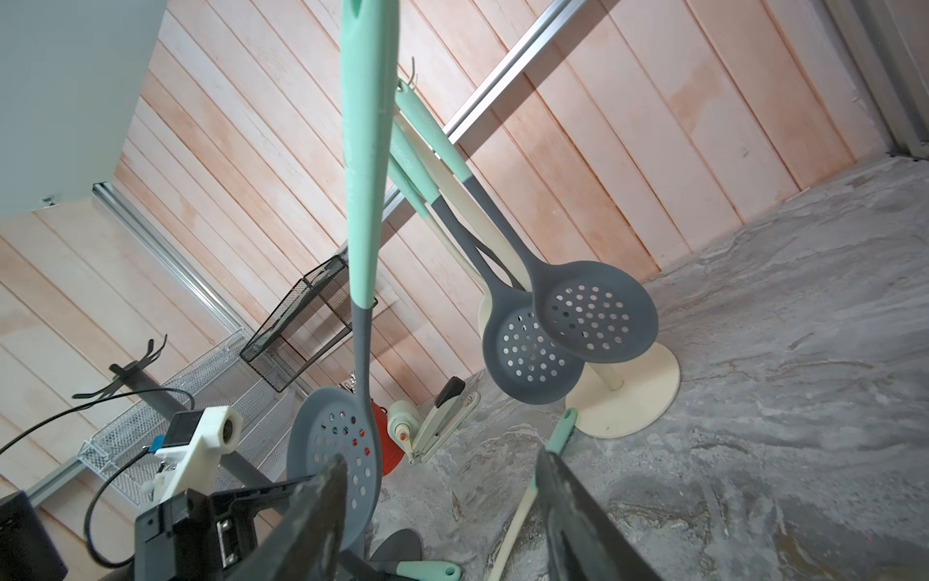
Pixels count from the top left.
Q: gripper has to go right for the mint-handled skimmer at column 595, row 307? Reply YES or NO.
A: YES
Q: would 390 millimeters of forward travel leave the gripper short of the mint-handled skimmer at column 595, row 307
Reply YES or NO.
A: NO
